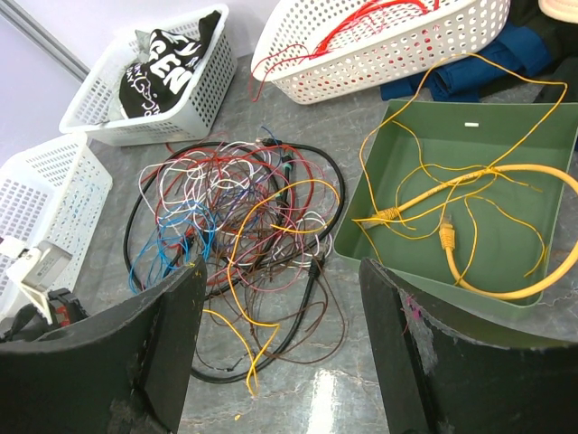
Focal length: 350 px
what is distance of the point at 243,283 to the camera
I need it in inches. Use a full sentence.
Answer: The point at 243,283 lies at roughly 17.9 inches from the camera.
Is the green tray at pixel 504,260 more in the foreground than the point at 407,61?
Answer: Yes.
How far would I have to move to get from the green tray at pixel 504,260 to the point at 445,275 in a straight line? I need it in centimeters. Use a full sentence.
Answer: The distance from the green tray at pixel 504,260 to the point at 445,275 is 5.6 centimeters.
